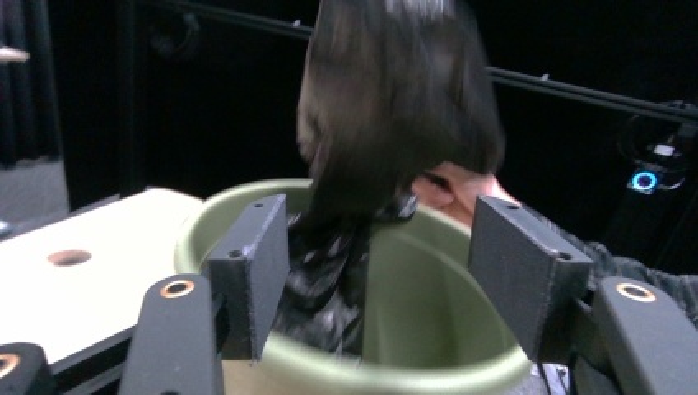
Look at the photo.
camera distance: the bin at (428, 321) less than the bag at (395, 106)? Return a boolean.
False

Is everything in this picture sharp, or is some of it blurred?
Some of it is blurred, especially the dark item at the top, which looks smeared by motion.

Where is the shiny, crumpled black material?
Inside the green container

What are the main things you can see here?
Green bin, black plastic, dark item, hand, gripper jaws, pale board, glowing blue ring

